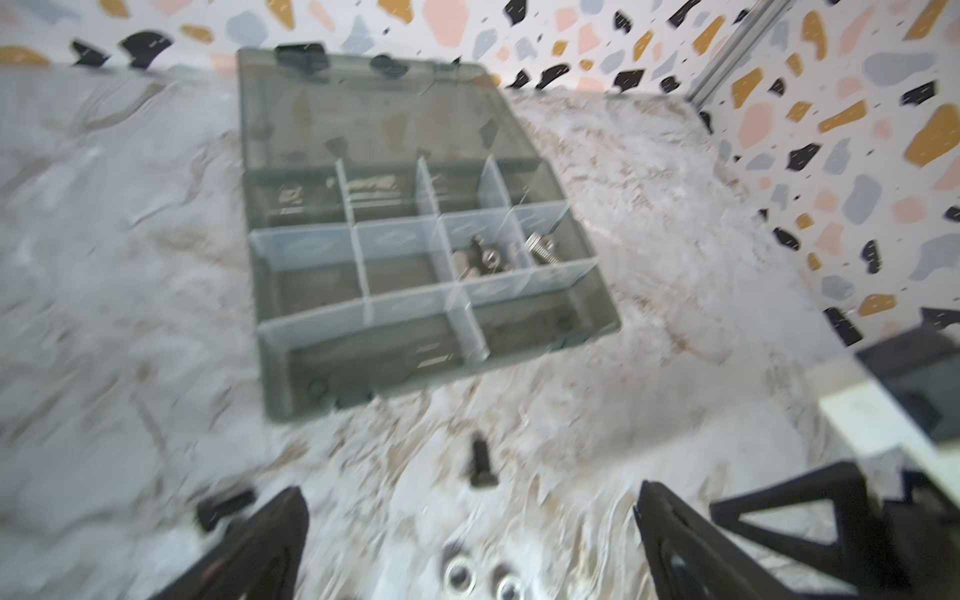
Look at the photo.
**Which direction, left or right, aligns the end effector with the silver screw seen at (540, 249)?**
right

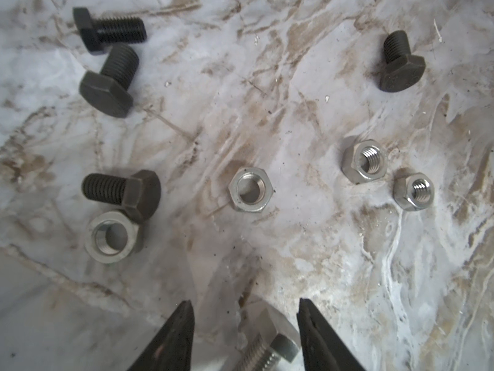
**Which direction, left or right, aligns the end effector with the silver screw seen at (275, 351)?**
right

